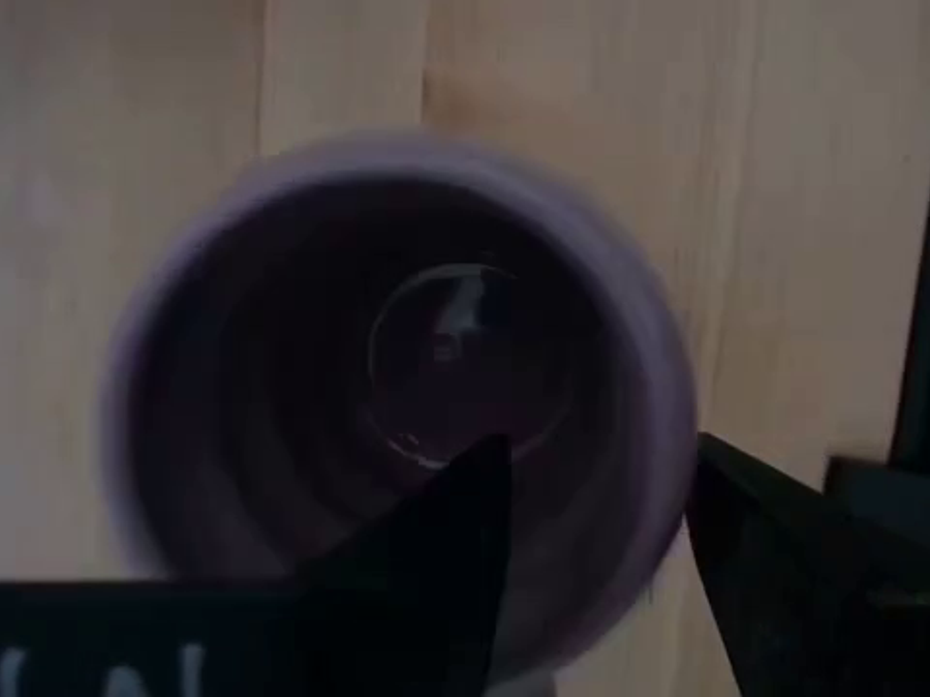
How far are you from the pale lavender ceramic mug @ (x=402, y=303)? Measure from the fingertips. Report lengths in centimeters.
7.9

